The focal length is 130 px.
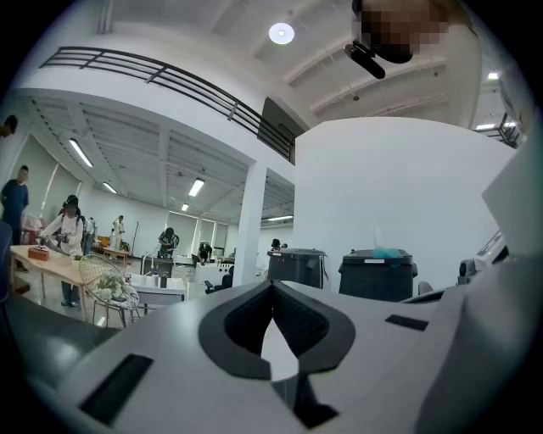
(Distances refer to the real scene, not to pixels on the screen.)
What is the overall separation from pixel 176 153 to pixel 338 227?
3139 millimetres

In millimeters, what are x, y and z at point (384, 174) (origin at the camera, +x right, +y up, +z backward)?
(1567, 621, -1390)

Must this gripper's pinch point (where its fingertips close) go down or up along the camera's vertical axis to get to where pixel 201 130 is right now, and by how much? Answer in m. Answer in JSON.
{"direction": "up", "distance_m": 1.186}

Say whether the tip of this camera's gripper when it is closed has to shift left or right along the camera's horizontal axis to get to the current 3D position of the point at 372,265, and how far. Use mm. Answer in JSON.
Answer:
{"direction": "right", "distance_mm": 678}

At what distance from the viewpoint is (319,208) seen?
81.10 inches

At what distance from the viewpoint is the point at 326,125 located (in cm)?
231.9

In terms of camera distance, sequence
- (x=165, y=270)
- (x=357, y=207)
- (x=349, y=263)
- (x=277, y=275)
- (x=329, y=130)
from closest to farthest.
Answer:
(x=349, y=263) < (x=277, y=275) < (x=357, y=207) < (x=329, y=130) < (x=165, y=270)

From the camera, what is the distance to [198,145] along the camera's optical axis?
1.862 meters

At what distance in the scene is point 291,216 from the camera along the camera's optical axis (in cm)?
455.1

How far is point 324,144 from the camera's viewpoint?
7.388ft

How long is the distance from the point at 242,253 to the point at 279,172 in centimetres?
156.3

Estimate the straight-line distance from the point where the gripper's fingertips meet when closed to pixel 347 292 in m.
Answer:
1.032

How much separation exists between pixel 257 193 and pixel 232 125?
115.3cm

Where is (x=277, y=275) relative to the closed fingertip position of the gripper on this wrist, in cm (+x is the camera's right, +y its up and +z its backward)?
(5.9, -57.1, -122.1)

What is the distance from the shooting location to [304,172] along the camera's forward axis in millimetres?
2472

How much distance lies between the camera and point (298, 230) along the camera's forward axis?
2.272m

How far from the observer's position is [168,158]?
6.863ft

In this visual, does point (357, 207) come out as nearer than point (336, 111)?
Yes

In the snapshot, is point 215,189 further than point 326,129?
Yes

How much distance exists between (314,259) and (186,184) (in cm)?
380.4

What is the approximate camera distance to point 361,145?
169.7 centimetres

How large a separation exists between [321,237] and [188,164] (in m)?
2.998

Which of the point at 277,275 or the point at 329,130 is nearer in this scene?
the point at 277,275

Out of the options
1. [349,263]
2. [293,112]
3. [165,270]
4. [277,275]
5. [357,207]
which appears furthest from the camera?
[293,112]

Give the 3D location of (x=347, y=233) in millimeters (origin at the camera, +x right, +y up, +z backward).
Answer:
(1065, -208, -1652)

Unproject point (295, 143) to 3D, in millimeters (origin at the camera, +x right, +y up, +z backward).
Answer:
(593, 1866, -2890)

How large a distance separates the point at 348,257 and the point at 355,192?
4.029 ft
